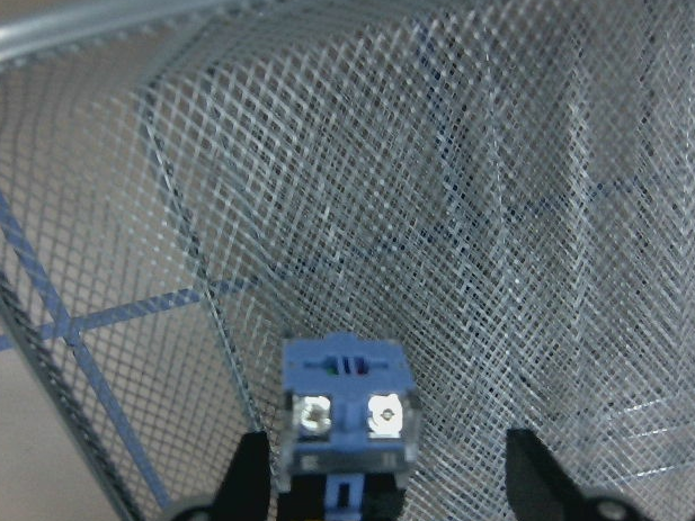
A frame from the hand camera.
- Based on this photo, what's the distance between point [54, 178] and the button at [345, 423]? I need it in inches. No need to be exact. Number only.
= 9
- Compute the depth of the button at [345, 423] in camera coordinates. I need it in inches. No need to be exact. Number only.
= 5
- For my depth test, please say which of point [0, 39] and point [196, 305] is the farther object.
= point [196, 305]
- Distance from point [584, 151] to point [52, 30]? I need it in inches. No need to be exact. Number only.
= 10
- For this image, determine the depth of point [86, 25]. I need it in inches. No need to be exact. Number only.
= 4
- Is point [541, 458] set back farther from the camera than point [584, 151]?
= No
